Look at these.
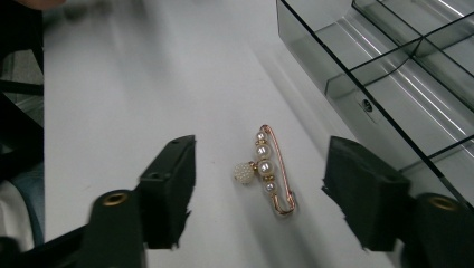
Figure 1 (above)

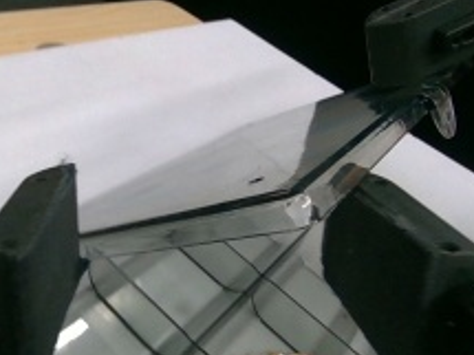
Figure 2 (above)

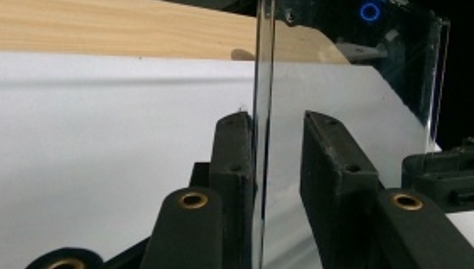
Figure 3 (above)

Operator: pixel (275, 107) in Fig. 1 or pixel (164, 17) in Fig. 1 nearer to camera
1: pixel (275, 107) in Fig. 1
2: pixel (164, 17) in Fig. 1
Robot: 1
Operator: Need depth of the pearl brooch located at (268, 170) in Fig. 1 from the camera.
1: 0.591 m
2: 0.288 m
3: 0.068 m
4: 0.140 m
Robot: 4
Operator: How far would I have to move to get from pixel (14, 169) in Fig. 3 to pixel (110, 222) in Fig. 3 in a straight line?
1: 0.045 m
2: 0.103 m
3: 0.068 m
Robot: 1
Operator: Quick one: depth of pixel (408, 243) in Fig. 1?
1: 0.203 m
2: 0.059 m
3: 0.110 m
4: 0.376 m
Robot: 2
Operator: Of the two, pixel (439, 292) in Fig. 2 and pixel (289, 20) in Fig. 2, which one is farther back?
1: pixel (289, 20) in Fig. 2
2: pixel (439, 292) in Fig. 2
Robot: 1
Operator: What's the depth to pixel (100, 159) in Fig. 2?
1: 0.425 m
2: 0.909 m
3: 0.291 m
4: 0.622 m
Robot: 3
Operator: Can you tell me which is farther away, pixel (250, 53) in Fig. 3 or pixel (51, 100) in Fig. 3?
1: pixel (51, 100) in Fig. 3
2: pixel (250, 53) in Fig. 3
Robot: 2
